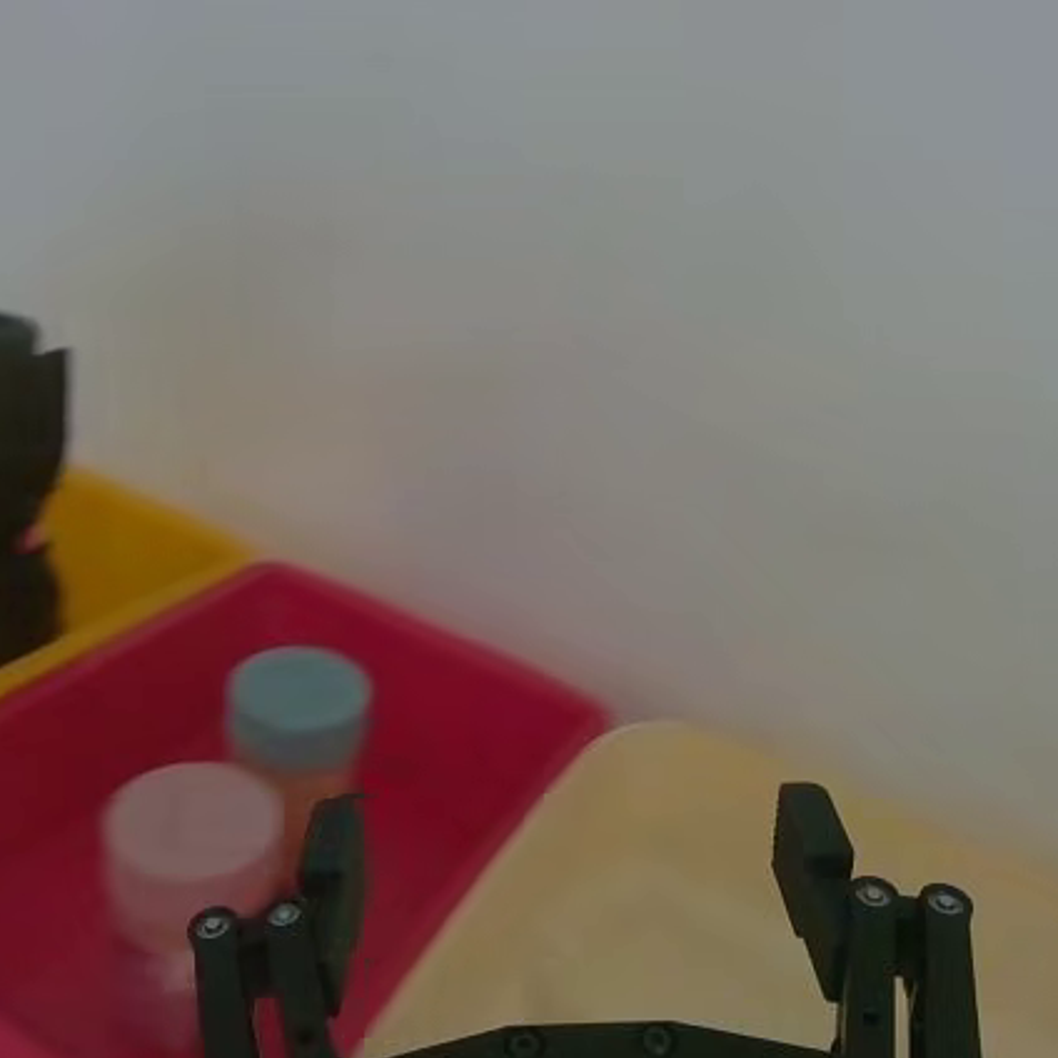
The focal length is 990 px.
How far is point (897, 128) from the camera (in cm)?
33.5
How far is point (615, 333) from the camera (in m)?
0.407
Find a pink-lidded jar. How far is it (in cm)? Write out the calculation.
Pixel: (193, 834)
Endpoints: (193, 764), (193, 1044)
Size in the image = 1044 - 764 = 280 px
Actual size ≈ 8.7 cm
Distance = focal length * actual size / size in the image = 990 * 8.7 / 280 = 30.8 cm
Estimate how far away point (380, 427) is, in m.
0.476
